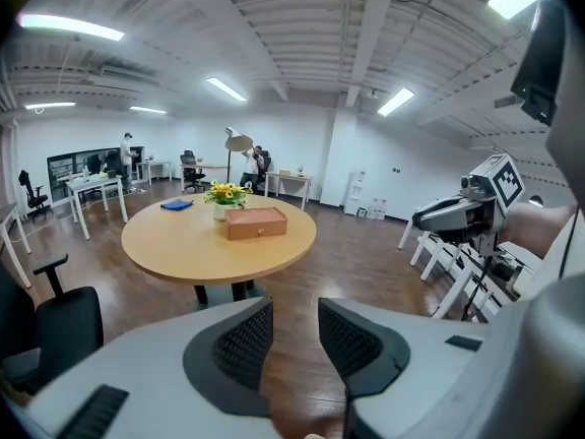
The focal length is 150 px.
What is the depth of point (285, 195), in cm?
398.9
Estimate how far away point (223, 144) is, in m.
3.727
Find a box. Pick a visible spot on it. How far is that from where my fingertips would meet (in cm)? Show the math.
Where the fingertips would meet: at (308, 288), depth: about 11.0 cm
Box: at (256, 224), depth: about 55.7 cm
Ahead = object depth - fingertip depth = 55.7 - 11.0 = 44.7 cm
Right of the fingertips: about -16.1 cm
Down from the fingertips: about -3.2 cm
Distance = sqrt(ahead^2 + right^2 + down^2) = sqrt(44.7^2 + (-16.1)^2 + (-3.2)^2) = 47.6 cm
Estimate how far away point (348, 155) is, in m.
3.333
